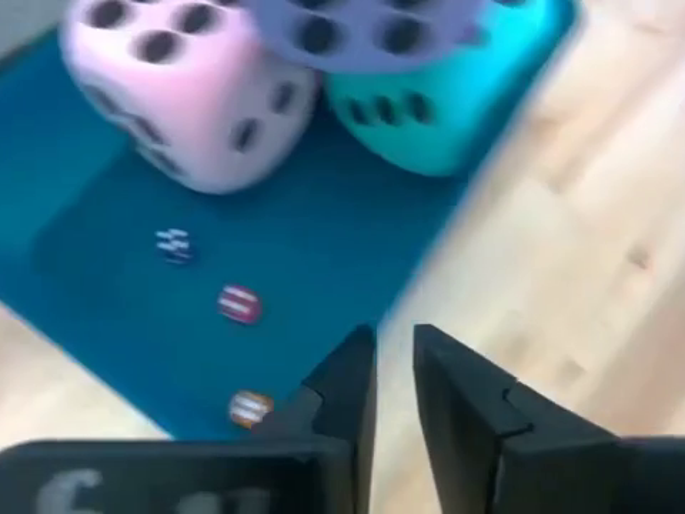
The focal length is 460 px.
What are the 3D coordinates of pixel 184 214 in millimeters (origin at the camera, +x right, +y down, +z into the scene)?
(-81, -22, 240)

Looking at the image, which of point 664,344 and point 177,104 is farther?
point 664,344

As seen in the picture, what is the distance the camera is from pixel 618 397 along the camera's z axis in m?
0.211

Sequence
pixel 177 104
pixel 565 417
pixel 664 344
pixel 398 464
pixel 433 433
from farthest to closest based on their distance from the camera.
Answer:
pixel 664 344
pixel 398 464
pixel 177 104
pixel 433 433
pixel 565 417

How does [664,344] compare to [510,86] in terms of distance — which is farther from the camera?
[664,344]

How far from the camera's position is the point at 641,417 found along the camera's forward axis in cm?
20.8

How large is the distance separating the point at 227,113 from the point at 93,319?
0.116 meters

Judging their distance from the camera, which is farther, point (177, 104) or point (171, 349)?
point (171, 349)

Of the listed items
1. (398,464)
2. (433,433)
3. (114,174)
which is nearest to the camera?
(433,433)

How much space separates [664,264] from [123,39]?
0.274m

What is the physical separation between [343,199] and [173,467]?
0.214 meters

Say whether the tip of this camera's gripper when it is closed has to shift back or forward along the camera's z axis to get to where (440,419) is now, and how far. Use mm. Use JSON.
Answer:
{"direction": "back", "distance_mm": 25}

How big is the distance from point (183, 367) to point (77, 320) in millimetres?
55

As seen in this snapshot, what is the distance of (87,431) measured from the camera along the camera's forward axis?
0.203 metres

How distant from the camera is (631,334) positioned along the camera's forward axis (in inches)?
8.74

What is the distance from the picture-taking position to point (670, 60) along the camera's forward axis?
28.9 cm

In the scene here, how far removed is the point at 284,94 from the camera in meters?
0.214

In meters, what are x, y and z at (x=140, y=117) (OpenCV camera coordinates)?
(-0.082, -0.057, 0.191)

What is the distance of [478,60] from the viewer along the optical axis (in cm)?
18.3

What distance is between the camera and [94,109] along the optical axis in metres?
0.232

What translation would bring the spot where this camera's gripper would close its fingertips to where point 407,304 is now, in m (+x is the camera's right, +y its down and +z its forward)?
(0.018, 0.003, 0.118)

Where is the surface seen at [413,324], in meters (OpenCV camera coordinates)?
(0.034, 0.033, 0.223)

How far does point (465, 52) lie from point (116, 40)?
0.135 m

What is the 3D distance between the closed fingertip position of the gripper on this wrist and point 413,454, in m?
0.115

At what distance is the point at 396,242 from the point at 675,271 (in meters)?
0.148

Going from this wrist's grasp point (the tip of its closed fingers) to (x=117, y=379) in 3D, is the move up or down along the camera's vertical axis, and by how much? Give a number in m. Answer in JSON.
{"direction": "down", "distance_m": 0.022}

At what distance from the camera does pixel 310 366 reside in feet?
0.699
